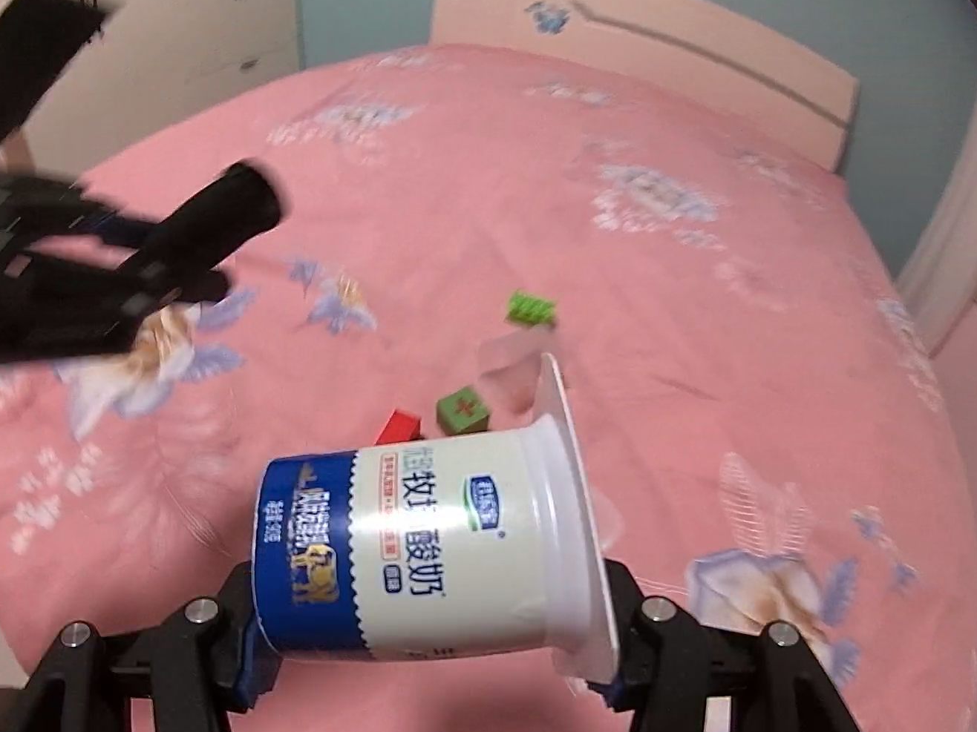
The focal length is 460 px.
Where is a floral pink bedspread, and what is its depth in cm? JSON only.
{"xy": [769, 448], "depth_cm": 32.6}
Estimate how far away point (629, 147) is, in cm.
77.8
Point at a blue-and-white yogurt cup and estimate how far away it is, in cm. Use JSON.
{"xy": [460, 545], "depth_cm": 7.2}
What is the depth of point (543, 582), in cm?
6.9
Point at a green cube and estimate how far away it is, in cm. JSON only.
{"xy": [464, 411], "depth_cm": 32.3}
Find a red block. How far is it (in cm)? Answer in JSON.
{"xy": [402, 428], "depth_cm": 32.3}
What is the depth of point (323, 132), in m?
0.73
